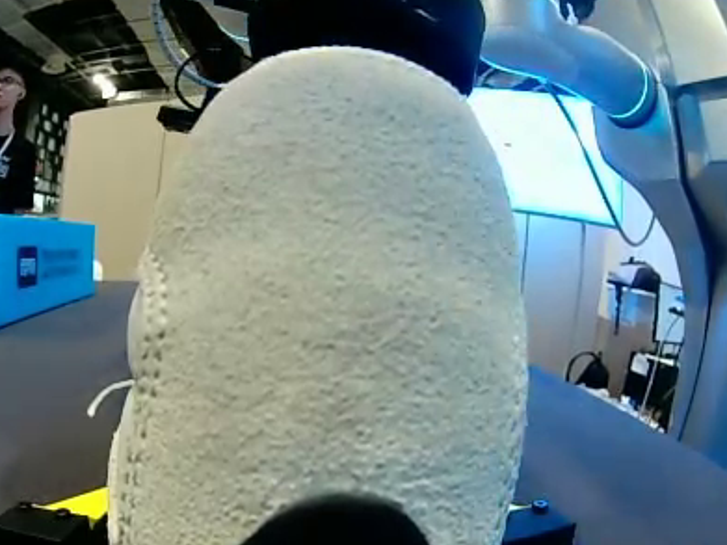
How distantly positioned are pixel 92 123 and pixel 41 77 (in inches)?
164.29

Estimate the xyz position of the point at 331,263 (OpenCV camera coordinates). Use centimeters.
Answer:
(-0.4, -0.1, 5.0)

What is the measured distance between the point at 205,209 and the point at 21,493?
5.88 inches

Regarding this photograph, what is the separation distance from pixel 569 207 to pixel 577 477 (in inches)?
72.59

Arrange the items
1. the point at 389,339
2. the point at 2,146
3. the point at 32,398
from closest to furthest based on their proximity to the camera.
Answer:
the point at 389,339, the point at 32,398, the point at 2,146

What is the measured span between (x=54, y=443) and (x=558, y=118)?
7.039ft

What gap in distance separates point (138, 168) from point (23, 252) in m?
2.17

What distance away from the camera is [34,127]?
4.12m

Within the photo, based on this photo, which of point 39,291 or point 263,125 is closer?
point 263,125

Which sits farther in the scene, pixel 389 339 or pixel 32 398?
pixel 32 398

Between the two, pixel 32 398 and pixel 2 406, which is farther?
pixel 32 398

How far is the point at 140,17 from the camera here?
12.196 ft

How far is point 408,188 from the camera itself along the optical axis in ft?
0.18

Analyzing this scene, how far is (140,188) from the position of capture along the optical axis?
219.6 cm

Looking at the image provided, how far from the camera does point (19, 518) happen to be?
4.5 cm

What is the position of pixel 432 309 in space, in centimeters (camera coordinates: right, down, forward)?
(0.9, 0.5, 5.2)

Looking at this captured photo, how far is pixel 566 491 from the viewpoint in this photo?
160mm

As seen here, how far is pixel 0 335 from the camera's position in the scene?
283mm

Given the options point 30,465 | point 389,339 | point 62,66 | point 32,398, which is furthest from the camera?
point 62,66

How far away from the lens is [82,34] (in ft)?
12.17

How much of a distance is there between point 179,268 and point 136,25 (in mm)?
5797

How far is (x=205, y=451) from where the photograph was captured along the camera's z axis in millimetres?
42

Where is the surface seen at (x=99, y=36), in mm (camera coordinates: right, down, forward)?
(-3374, -3586, 3891)
